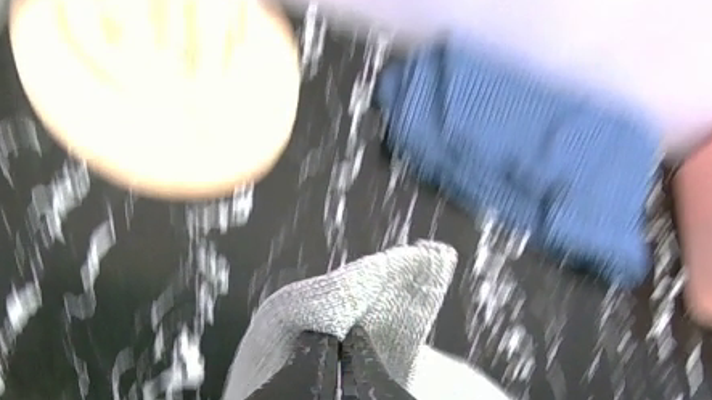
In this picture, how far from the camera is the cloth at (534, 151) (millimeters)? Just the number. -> 655
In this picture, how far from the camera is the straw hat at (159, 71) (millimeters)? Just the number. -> 499
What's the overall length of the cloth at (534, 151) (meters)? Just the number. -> 0.318
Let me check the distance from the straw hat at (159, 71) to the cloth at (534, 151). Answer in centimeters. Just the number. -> 38.0
